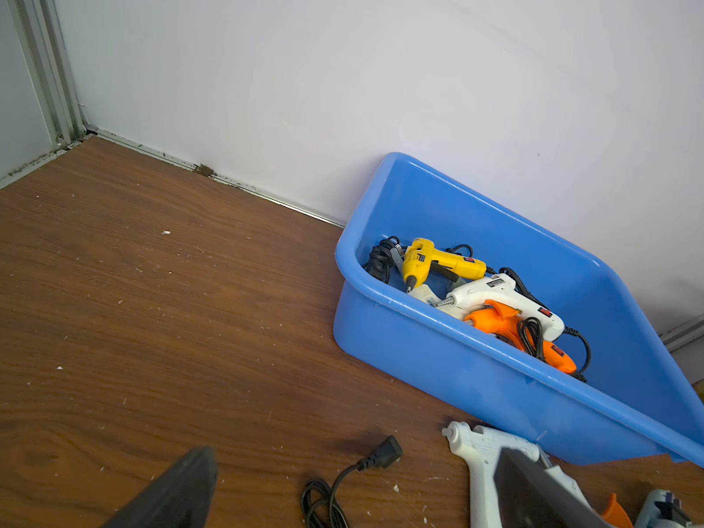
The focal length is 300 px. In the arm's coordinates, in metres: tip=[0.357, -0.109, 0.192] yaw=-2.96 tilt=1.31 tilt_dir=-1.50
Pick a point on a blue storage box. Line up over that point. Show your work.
Blue storage box: at (474, 380)
Going straight down, the gripper lands: below the image
Offset right in the image ≈ 0.171 m
Offset up in the image ≈ 0.114 m
Image right, in the arm's axes = (cos(yaw), sin(yaw)) = (cos(-2.96), sin(-2.96)) = (-0.984, -0.181)
Image up, in the arm's axes = (-sin(yaw), cos(yaw)) = (0.181, -0.984)
Move = offset right * image right + offset up * image up = 0.171 * (-0.984, -0.181) + 0.114 * (0.181, -0.984) = (-0.148, -0.143) m
Goal = tip + move = (0.357, -0.109) + (-0.148, -0.143) = (0.209, -0.252) m
Distance to move = sqrt((-0.148)^2 + (-0.143)^2) = 0.206 m
Lined up already (within 0.02 m)? 0.206 >= 0.02, so no
